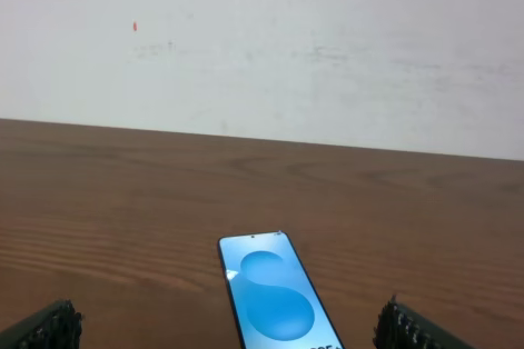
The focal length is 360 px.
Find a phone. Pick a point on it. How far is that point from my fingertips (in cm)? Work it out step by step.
Where the fingertips would meet: pixel (228, 320), depth ~ 9.5 cm
Phone: pixel (292, 346), depth ~ 26.9 cm
Ahead = object depth - fingertip depth = 26.9 - 9.5 = 17.4 cm
Right of the fingertips ~ 4.6 cm
Down from the fingertips ~ 8.1 cm
Total distance = sqrt(ahead**2 + right**2 + down**2) = sqrt(17.4**2 + 4.6**2 + 8.1**2) = 19.7 cm
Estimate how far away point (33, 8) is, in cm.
54.9
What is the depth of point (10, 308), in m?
0.298
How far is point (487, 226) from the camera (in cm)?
42.6
